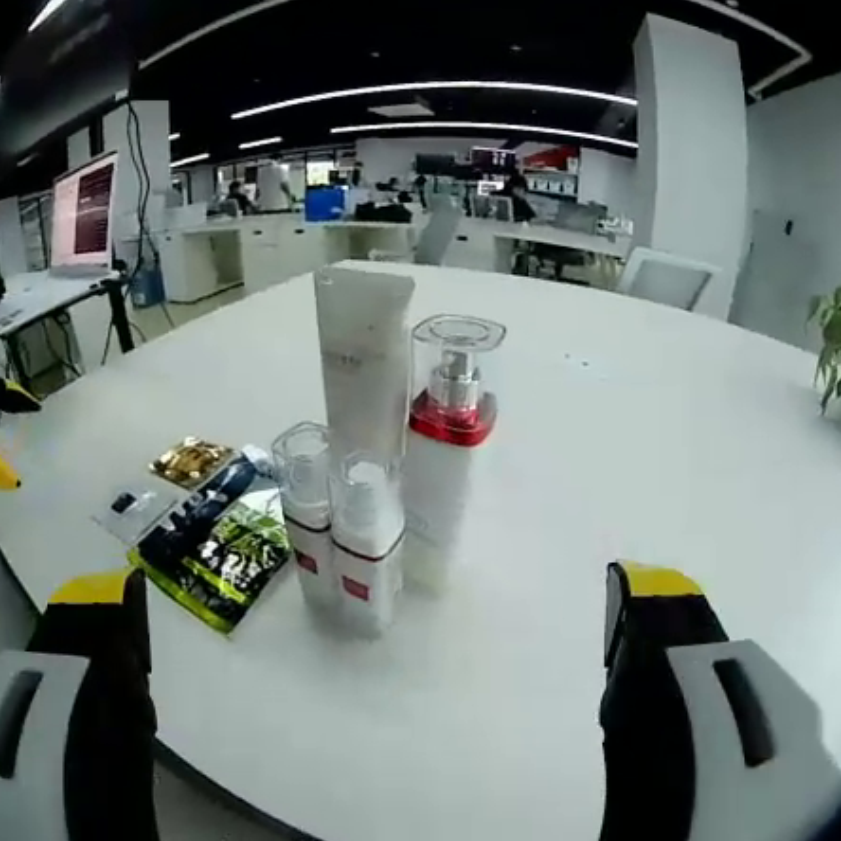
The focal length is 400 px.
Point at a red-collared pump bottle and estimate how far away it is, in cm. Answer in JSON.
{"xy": [453, 402], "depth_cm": 17.8}
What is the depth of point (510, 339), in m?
0.61
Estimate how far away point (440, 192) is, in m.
4.97
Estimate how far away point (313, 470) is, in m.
0.17
